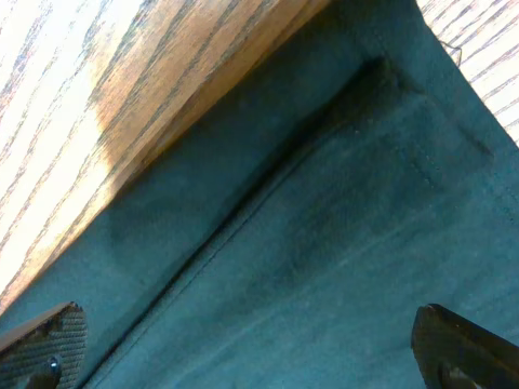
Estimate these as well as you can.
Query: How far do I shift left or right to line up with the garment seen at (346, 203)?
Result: Something like 1.7 in right.
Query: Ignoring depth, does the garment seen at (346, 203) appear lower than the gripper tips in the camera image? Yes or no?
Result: No.
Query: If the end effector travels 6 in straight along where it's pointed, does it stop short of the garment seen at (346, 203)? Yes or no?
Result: no
